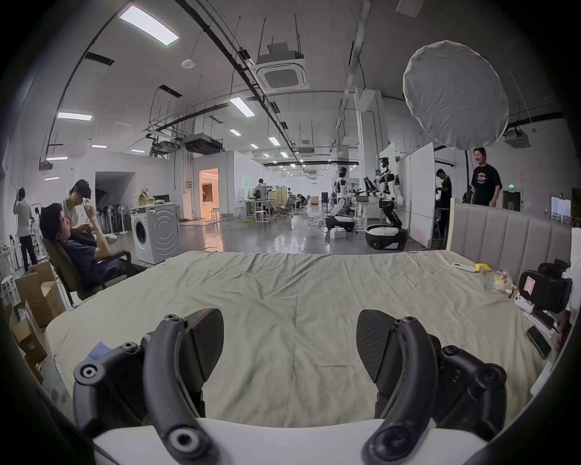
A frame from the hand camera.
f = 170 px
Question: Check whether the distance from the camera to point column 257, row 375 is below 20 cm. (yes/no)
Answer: No.

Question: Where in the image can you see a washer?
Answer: column 155, row 231

